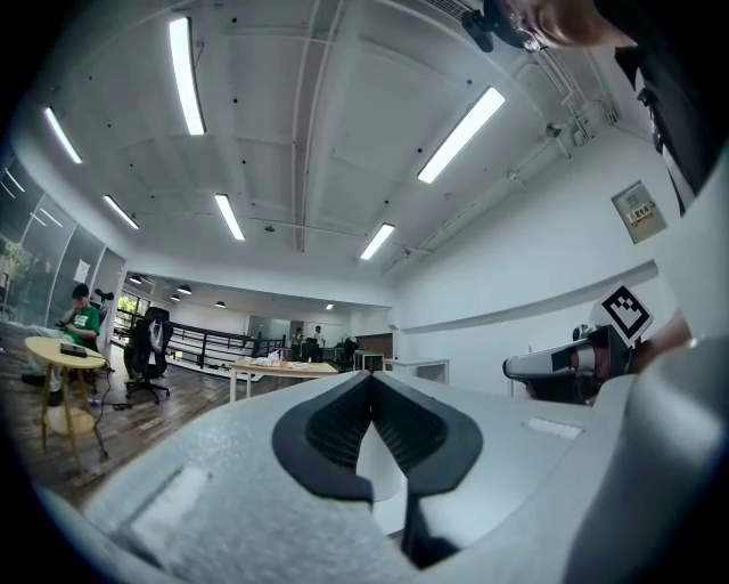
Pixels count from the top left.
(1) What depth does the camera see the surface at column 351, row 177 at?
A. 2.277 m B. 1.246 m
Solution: A
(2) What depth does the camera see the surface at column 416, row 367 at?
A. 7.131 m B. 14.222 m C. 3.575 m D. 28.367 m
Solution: C
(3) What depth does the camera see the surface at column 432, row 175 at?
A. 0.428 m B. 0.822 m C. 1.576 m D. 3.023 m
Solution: C
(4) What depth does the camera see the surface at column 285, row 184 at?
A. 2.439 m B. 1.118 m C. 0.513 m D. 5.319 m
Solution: A
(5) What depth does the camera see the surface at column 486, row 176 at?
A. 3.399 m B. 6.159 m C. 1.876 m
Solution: C
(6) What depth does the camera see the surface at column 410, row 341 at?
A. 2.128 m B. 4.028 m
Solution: B
